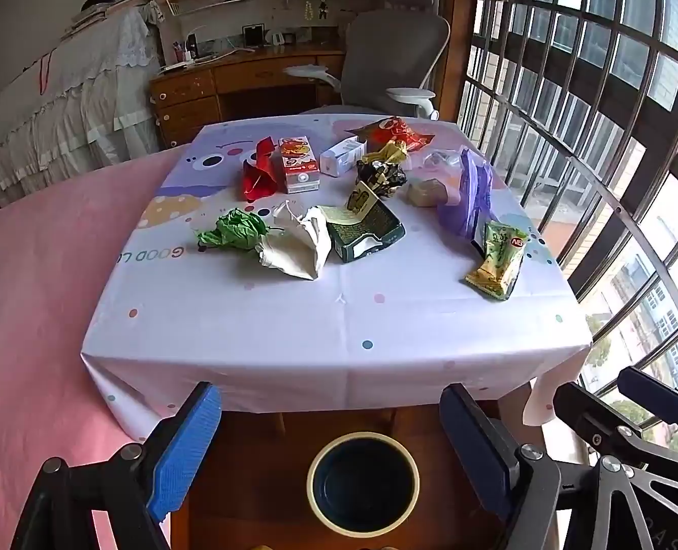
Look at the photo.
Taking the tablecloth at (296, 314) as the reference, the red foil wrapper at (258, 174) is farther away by 0.160 m.
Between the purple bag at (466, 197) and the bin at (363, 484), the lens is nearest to the purple bag.
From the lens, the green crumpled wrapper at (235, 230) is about 0.378 m away.
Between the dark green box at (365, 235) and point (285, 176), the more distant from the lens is point (285, 176).
